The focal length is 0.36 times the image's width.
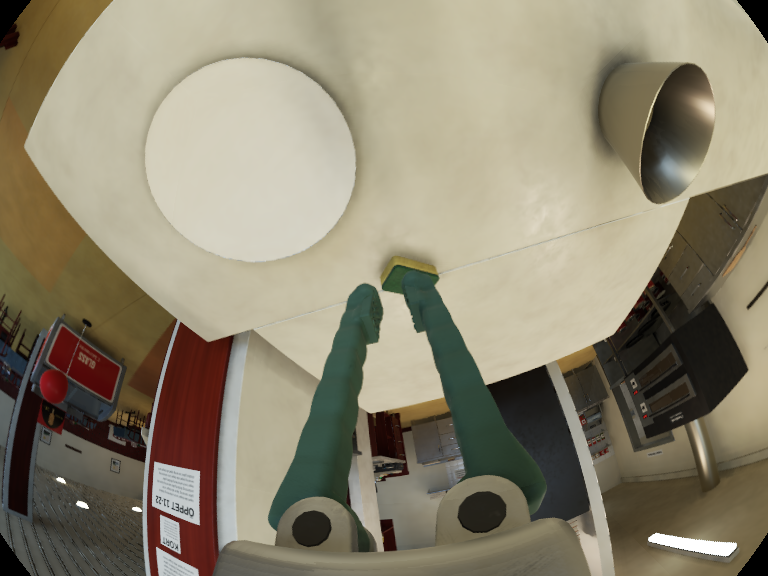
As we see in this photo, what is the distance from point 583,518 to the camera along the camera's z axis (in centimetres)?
114.1

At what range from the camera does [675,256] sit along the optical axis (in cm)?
148.7

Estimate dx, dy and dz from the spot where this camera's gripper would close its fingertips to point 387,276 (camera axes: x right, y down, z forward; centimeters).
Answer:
(0.1, -2.6, 31.4)

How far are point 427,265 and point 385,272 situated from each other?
80 millimetres

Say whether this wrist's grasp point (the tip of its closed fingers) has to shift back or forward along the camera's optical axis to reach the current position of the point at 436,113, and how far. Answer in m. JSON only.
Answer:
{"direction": "forward", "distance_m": 0.130}

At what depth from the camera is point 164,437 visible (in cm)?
52.3

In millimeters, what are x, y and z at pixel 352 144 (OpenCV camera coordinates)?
(-40, -180, 311)

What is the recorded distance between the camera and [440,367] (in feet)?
0.288

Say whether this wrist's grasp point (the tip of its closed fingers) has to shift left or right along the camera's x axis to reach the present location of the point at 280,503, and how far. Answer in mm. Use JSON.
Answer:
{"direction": "left", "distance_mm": 30}

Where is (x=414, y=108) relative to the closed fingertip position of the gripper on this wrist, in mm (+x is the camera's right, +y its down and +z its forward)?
(34, -234, 123)

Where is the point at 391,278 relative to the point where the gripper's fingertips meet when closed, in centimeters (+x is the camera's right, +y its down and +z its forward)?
(0.8, -2.2, 31.0)

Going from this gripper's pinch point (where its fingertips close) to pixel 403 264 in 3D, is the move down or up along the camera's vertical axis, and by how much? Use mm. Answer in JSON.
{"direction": "up", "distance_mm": 47}

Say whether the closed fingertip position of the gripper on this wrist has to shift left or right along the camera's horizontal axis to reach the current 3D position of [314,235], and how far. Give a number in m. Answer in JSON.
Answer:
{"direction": "left", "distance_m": 0.113}

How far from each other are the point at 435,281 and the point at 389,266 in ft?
0.300

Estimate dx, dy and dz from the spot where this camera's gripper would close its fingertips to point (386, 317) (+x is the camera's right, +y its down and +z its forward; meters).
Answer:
(0.001, 0.062, 0.454)

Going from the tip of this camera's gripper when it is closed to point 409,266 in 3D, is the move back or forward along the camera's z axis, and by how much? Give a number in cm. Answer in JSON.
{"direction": "forward", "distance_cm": 30.6}

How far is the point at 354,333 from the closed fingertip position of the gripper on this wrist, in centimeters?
5.4

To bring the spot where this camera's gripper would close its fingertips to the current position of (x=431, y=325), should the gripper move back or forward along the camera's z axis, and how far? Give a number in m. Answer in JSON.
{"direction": "back", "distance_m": 0.059}

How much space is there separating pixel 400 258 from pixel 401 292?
6.9cm

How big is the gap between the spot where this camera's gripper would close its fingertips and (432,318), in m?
0.058
